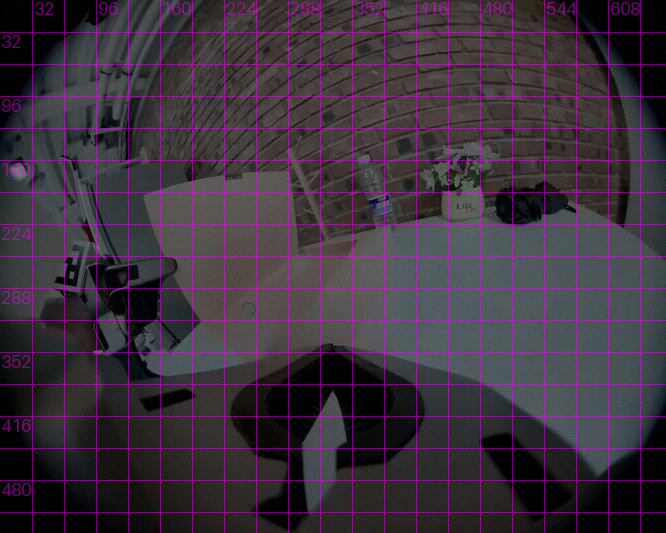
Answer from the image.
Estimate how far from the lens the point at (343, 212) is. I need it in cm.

55.5 cm

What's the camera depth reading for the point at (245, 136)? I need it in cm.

48.7 cm

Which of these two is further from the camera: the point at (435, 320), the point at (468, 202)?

The point at (468, 202)

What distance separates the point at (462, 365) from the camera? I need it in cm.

11.2 cm

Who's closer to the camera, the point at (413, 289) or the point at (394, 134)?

The point at (413, 289)

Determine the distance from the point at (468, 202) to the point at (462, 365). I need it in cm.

39.2 cm

